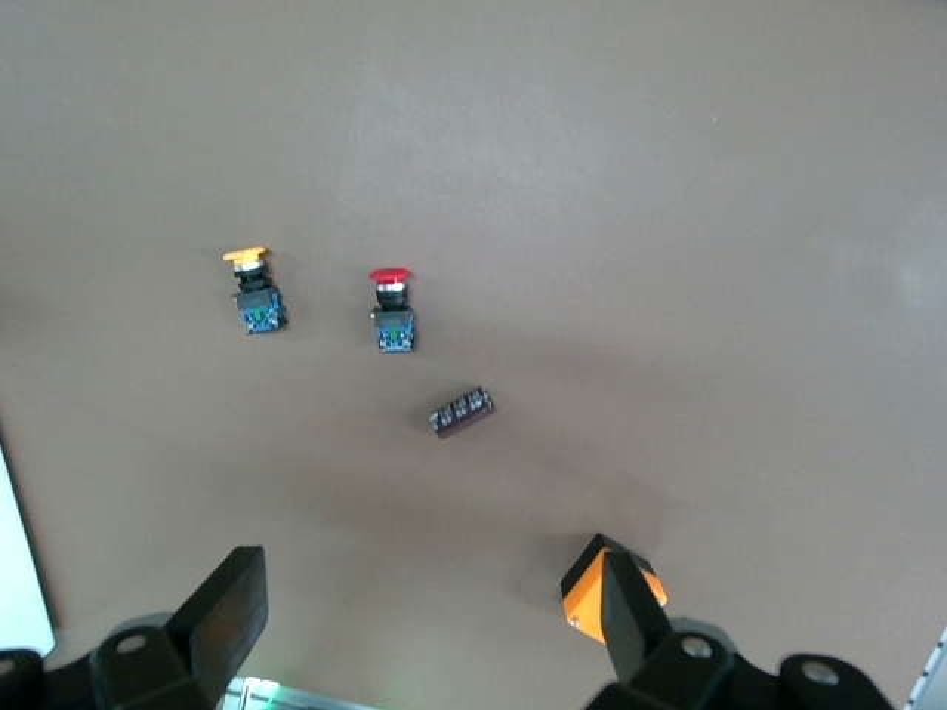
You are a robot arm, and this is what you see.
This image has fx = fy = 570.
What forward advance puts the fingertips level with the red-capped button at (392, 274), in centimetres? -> About 39.3 centimetres
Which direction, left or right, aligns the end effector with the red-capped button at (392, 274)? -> Left
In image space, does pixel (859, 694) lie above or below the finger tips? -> Below
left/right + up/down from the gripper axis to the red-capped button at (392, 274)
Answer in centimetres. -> 6.5 centimetres left, 9.4 centimetres up
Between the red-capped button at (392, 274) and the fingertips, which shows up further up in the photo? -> The red-capped button at (392, 274)
